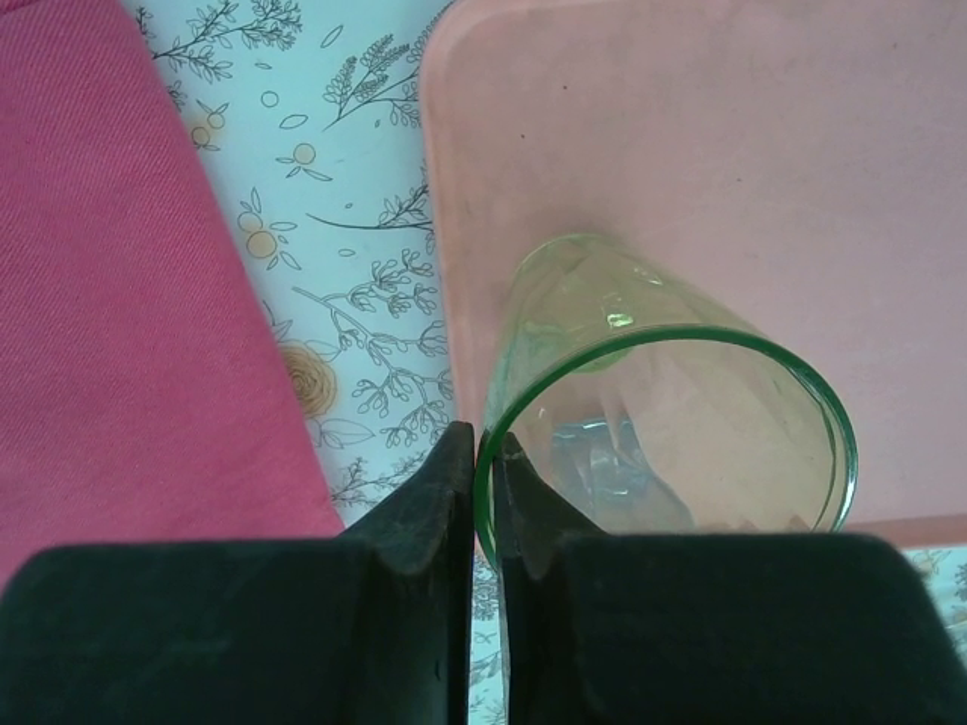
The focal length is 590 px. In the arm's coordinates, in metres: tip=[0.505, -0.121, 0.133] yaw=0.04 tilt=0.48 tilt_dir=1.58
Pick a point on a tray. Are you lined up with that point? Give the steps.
Tray: at (726, 136)
Spot straight below the gripper: (482, 307)
Offset right in the picture ~ 0.095 m
Offset up in the picture ~ 0.067 m
Picture right, in the arm's axes = (cos(yaw), sin(yaw)) = (cos(0.04), sin(0.04)) = (0.999, 0.040)
Picture up, in the arm's axes = (-sin(yaw), cos(yaw)) = (-0.040, 0.999)
Move = offset right * picture right + offset up * picture up = 0.095 * (0.999, 0.040) + 0.067 * (-0.040, 0.999) = (0.092, 0.071) m
Target = tip + move = (0.505, -0.121) + (0.092, 0.071) = (0.597, -0.050) m
Distance to move = sqrt(0.092**2 + 0.071**2) = 0.116 m
Lined up (within 0.02 m)? 0.116 >= 0.02, so no
